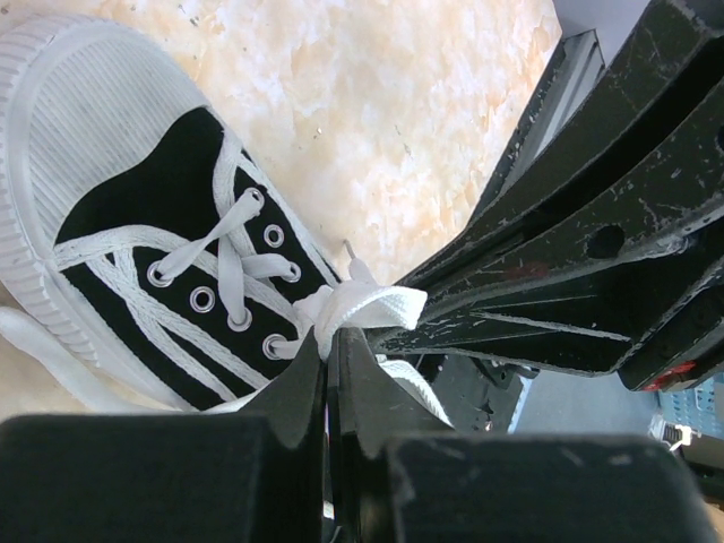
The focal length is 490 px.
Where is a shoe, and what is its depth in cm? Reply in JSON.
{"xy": [149, 249], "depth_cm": 15.8}
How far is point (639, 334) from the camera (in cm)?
13.8
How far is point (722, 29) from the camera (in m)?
0.097
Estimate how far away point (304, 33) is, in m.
0.260
